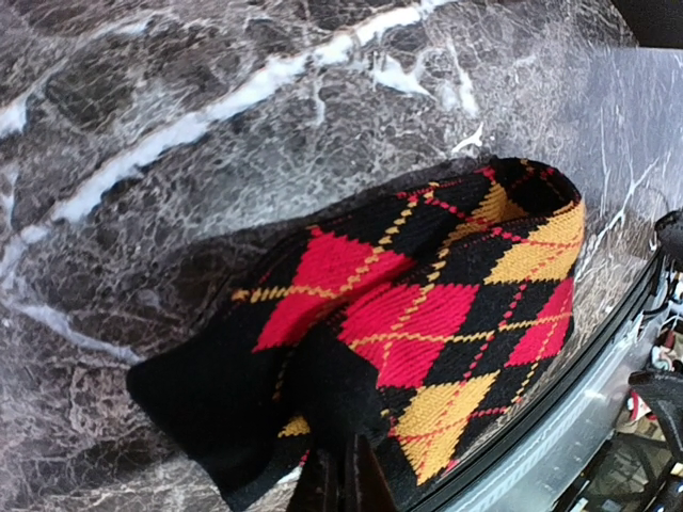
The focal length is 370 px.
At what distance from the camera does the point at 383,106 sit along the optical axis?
93mm

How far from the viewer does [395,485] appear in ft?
0.32

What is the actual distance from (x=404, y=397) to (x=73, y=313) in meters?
0.09

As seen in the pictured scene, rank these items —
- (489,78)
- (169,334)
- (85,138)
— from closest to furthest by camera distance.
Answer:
1. (85,138)
2. (169,334)
3. (489,78)

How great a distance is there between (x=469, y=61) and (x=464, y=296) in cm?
7.6

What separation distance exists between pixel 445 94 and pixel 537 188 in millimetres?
45

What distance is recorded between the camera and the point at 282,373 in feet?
0.31

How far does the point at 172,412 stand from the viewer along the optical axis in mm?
83

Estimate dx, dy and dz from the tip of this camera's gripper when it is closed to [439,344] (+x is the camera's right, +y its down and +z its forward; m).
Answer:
(0.029, -0.029, 0.009)

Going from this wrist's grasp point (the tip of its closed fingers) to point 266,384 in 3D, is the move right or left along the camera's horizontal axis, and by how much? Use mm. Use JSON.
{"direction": "left", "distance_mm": 20}

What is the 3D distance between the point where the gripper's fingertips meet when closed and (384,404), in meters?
0.02

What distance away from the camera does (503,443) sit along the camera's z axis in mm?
213

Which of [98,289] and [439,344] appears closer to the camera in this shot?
[98,289]

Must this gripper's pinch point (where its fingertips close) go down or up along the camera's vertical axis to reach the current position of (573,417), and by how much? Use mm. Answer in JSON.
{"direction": "down", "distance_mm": 107}

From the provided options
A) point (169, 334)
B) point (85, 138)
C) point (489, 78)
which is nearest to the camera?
point (85, 138)

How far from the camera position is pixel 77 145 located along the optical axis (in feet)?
0.20

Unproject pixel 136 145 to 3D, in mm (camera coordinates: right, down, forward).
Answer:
(-41, -23, 67)

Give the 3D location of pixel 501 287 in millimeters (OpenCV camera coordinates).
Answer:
(51, 9, 103)

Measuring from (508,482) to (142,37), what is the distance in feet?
1.18

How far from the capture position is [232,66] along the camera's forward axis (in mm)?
72

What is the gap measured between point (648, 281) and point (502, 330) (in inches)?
15.35

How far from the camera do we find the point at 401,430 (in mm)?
103

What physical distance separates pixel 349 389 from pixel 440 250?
4.5 cm

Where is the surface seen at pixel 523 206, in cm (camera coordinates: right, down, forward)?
(6.5, -1.7, 11.2)

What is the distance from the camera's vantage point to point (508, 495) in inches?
10.55

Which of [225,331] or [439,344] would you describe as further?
[439,344]
